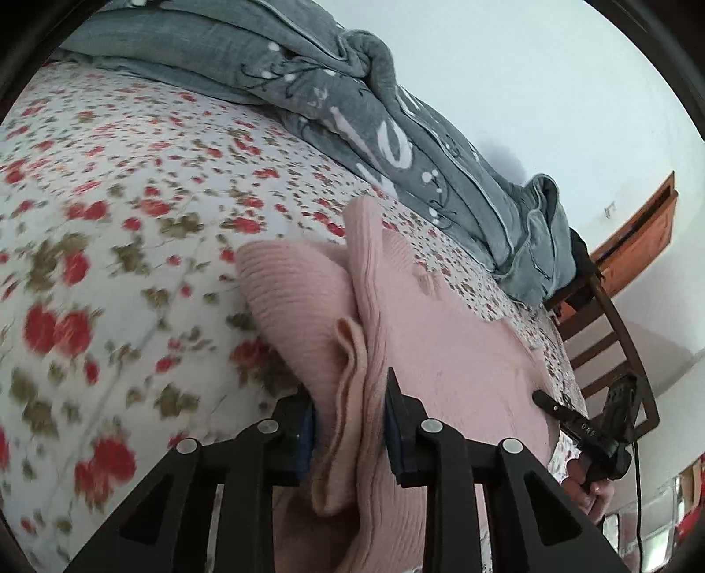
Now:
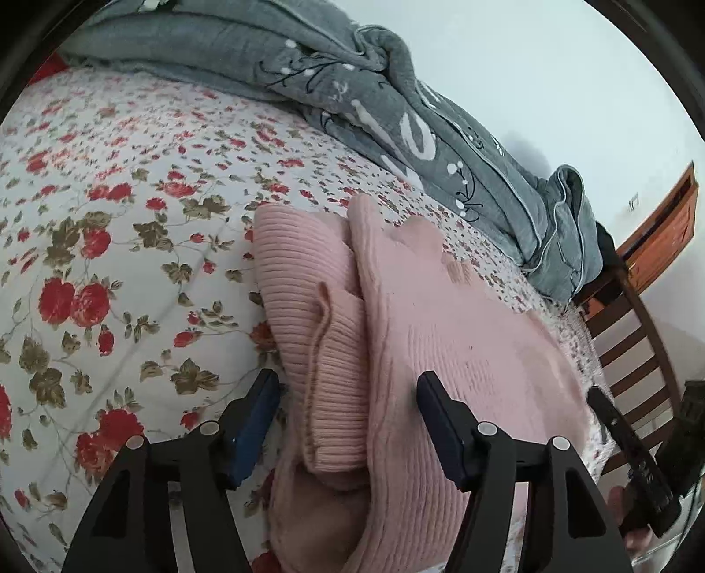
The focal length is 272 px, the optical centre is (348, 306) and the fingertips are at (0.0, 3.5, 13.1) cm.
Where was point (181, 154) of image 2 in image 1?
[158, 167]
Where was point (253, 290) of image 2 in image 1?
[231, 313]
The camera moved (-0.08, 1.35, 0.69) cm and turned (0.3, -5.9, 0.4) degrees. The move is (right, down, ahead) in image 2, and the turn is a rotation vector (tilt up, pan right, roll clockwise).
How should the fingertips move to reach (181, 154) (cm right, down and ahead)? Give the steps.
Match in image 1: (158, 167)
Lens distortion: too large to triangulate
Estimated depth ≈ 16.2 cm
Right of the camera ≈ -13.4 cm
Down from the camera ≈ -12.2 cm
From the fingertips = (right, down, depth) - fingertips = (-13.4, -12.2, 16.2) - (0.0, 3.5, 13.1) = (-13.4, -15.7, 3.1) cm
Is that point where the fingertips would close? no
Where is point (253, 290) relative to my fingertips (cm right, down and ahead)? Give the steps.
Match in image 1: (231, 313)
Lens distortion: small
Without the rotation = (231, 313) rotated by (-0.3, 5.9, -0.4) degrees = (263, 315)
Parallax in y = 315 - 290 = 25 px
Pixels from centre = 315 - 306 = 9 px
Depth = (focal length · move down - pixels from centre · move ahead) / parallax = (272 · 1.35 - 9 · 0.69) / 25 = (367.2 - 6.21) / 25 = 360.99 / 25 = 14.4 cm
Right of the camera ≈ -5.3 cm
Down from the camera ≈ -0.9 cm
From the fingertips = (right, down, depth) - fingertips = (-5.3, -0.9, 14.4) - (0.0, 3.5, 13.1) = (-5.3, -4.4, 1.3) cm
Is that point where the fingertips would close? no
